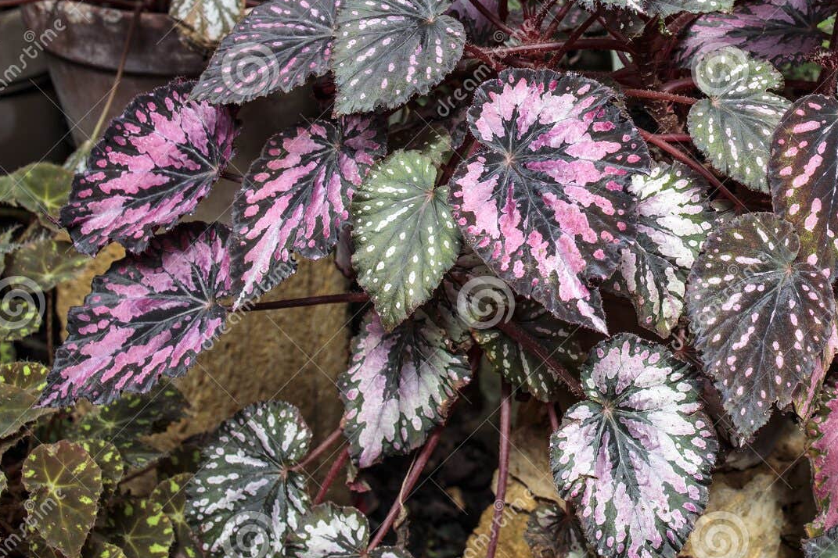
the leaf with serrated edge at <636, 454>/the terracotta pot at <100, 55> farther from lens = The terracotta pot
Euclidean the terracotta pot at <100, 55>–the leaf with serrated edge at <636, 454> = 0.62 m
